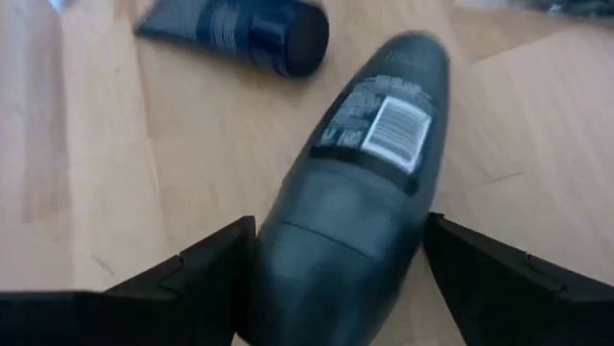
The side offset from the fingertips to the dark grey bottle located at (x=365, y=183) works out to 5 millimeters to the right.
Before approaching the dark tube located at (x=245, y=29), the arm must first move 34 millimeters to the left and 65 millimeters up.
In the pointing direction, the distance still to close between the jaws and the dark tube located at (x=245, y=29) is 35 millimeters.
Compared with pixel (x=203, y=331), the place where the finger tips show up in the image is higher.
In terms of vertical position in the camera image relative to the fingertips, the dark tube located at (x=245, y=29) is further up.
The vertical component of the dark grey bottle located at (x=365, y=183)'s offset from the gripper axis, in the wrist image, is 24 millimeters up.
